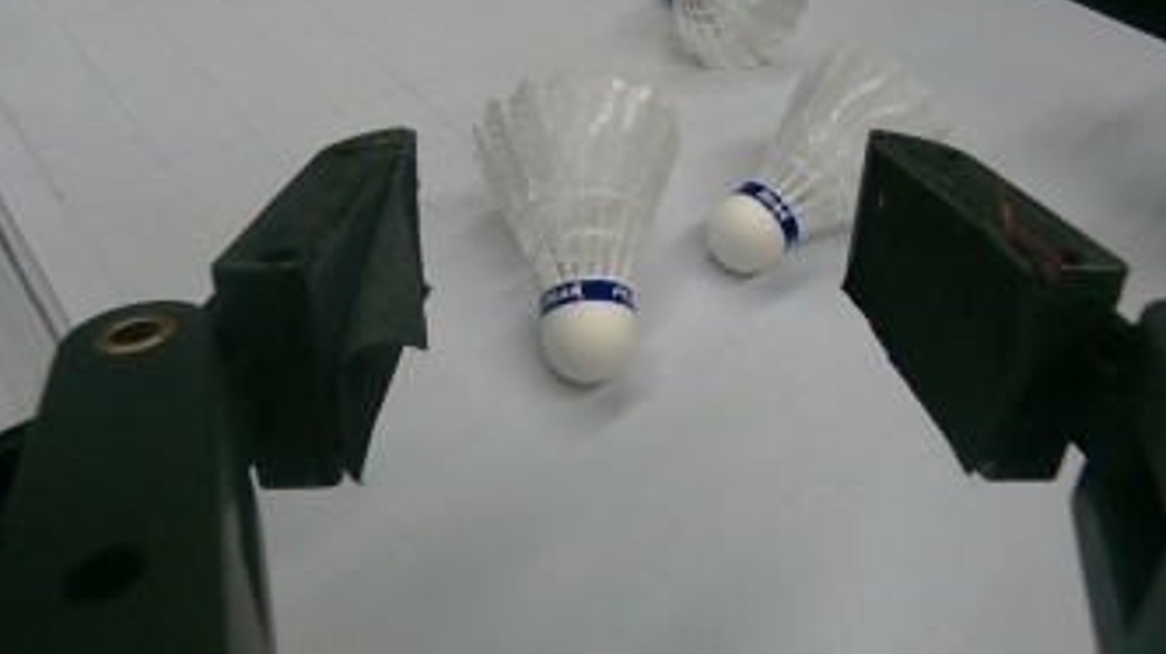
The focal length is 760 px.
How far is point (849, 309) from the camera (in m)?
0.245
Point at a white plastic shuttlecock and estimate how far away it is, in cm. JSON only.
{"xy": [793, 204], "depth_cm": 23.8}
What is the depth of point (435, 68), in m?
0.306
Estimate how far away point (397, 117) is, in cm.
27.9
